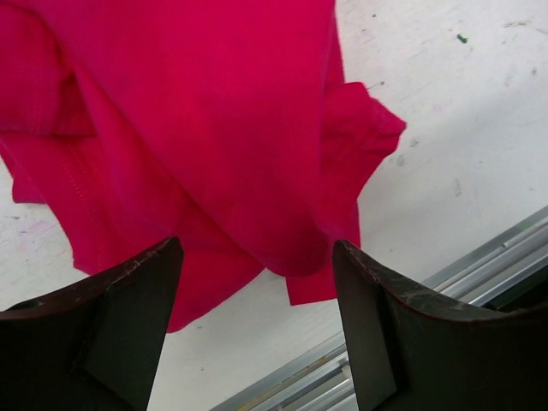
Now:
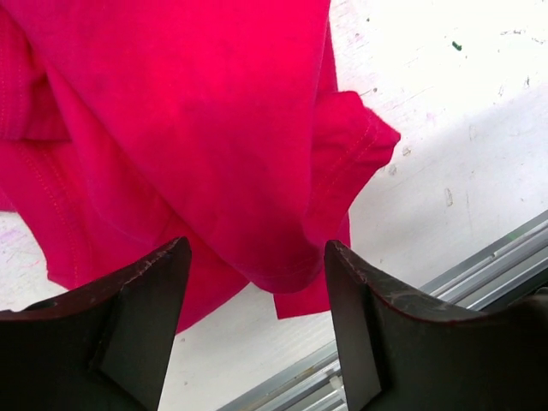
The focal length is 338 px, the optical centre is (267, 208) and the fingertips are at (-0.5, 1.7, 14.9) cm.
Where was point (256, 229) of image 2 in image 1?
[269, 214]
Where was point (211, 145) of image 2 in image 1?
[226, 136]
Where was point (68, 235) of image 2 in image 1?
[92, 225]
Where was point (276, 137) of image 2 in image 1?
[286, 127]
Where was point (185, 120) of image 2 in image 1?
[202, 114]
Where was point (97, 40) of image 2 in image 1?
[121, 40]
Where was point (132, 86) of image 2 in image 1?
[153, 83]
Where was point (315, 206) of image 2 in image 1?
[325, 195]
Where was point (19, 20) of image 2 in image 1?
[49, 23]
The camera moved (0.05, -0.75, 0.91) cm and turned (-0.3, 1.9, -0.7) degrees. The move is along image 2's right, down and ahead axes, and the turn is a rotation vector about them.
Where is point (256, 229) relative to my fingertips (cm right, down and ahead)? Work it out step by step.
Same point in image 1: (269, 214)
Lens distortion: small
Corrected for the turn = (269, 214) rotated by (0.3, -1.9, 0.7) degrees = (258, 212)
Parallax in y = 212 - 229 = -17 px
Pixels from centre = 212 - 208 = 4 px
Depth = (focal length × move down - pixels from centre × move ahead) / parallax = (338 × (-0.75) - 4 × 0.91) / (-17) = (-253.5 - 3.64) / (-17) = -257.14 / (-17) = 15.1 cm
Right of the camera = (x - centre x) × depth / focal length = (256 - 267) × 15.1 / 338 = -0.5 cm
Down from the camera = (y - centre y) × depth / focal length = (229 - 208) × 15.1 / 338 = 0.9 cm
From the fingertips = (right, down, depth) - fingertips = (-0.5, 0.9, 15.1) - (-0.5, 1.7, 14.9) = (0.0, -0.8, 0.2) cm
Between the fingers? maybe
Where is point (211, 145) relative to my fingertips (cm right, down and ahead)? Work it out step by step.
Same point in image 1: (226, 136)
Lens distortion: small
Corrected for the turn = (226, 136) rotated by (0.3, -1.9, 0.7) degrees = (215, 133)
Parallax in y = 133 - 145 = -12 px
Pixels from centre = 133 - 208 = -75 px
Depth = (focal length × move down - pixels from centre × move ahead) / parallax = (338 × (-0.75) - (-75) × 0.91) / (-12) = (-253.5 - (-68.25)) / (-12) = -185.25 / (-12) = 15.4 cm
Right of the camera = (x - centre x) × depth / focal length = (211 - 267) × 15.4 / 338 = -2.6 cm
Down from the camera = (y - centre y) × depth / focal length = (145 - 208) × 15.4 / 338 = -2.9 cm
From the fingertips = (right, down, depth) - fingertips = (-2.6, -2.9, 15.4) - (-0.5, 1.7, 14.9) = (-2.1, -4.6, 0.5) cm
Between the fingers? no
